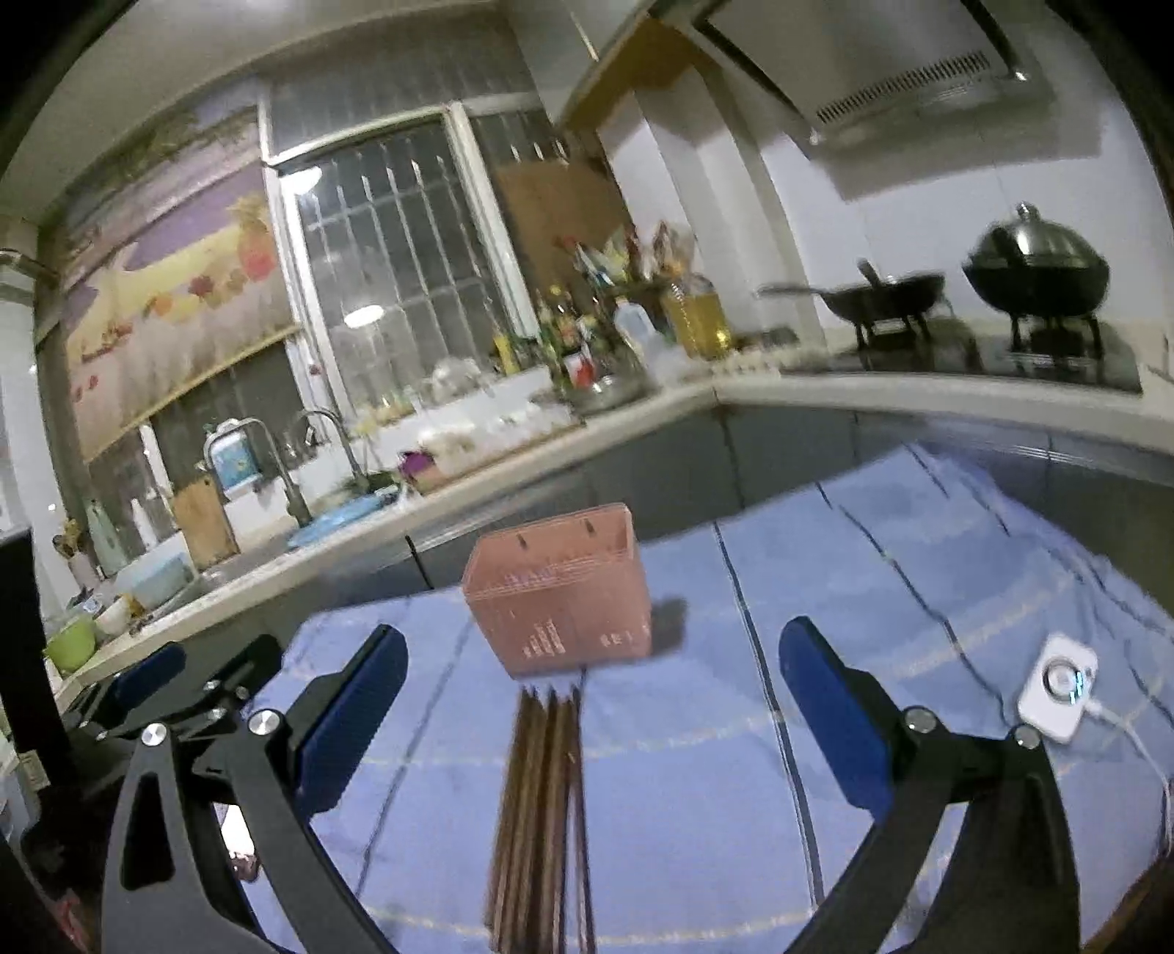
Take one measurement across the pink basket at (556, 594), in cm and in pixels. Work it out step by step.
Real size: about 15.2 cm
Edges: (539, 522), (572, 668)
Size in the image = sqrt((572 - 539)^2 + (668 - 522)^2) = 150 px
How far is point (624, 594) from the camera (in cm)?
37.8
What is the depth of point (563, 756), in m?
0.318
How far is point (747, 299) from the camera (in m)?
1.275
